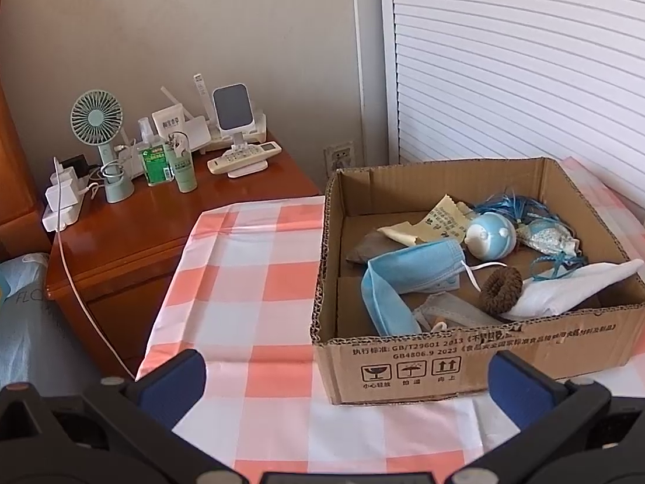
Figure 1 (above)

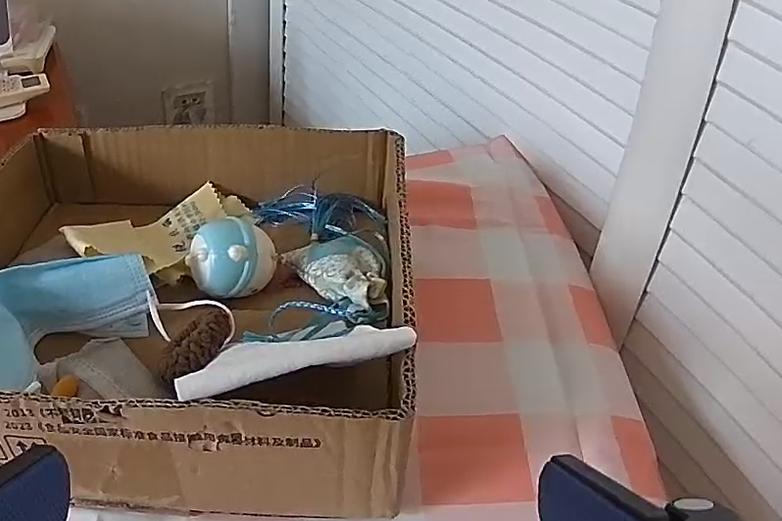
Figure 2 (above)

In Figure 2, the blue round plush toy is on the left.
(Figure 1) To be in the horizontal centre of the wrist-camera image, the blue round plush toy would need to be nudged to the left.
